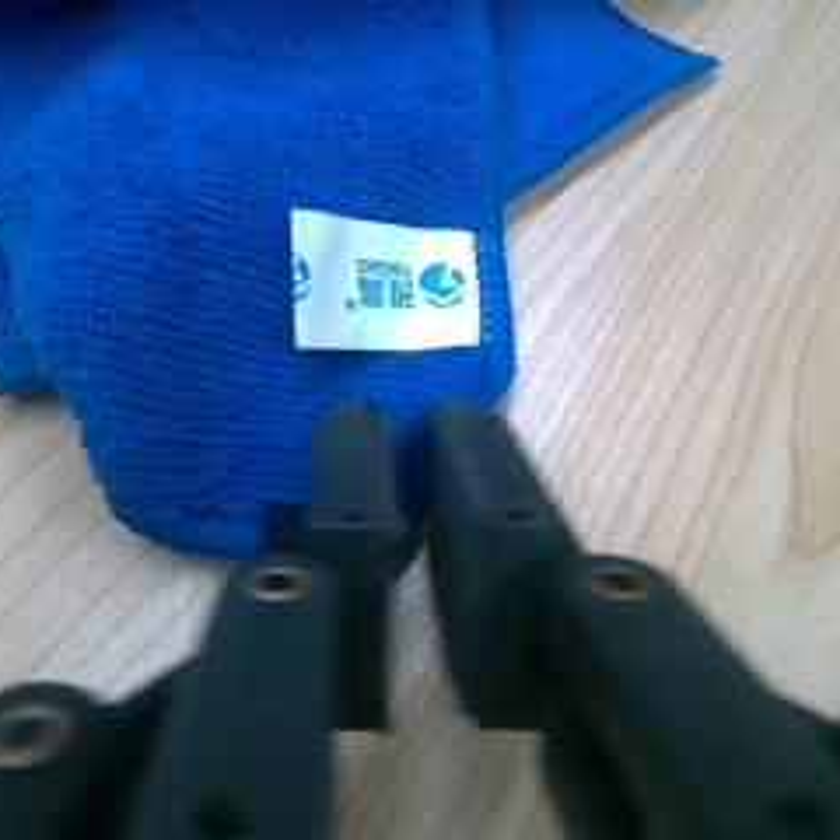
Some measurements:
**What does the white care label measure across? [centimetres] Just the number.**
1.8

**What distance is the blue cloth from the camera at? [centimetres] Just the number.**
10.6

